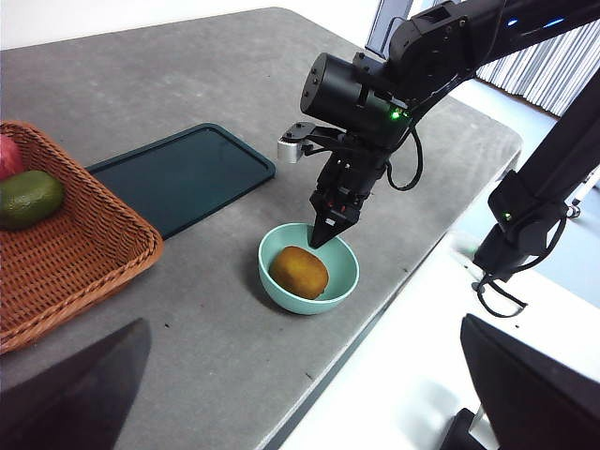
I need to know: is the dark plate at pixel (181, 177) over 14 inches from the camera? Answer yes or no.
Yes

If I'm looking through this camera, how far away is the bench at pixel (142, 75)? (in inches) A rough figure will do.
31

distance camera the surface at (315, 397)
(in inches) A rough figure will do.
17

